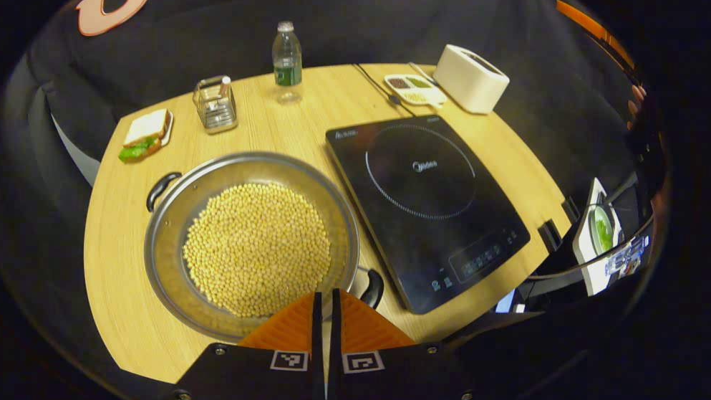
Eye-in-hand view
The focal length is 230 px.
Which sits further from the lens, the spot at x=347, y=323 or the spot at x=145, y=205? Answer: The spot at x=145, y=205.
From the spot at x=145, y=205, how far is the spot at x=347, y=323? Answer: Around 42.6 centimetres.
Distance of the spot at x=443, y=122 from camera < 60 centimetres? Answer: Yes.
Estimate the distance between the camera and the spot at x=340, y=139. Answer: Around 35.7 centimetres.
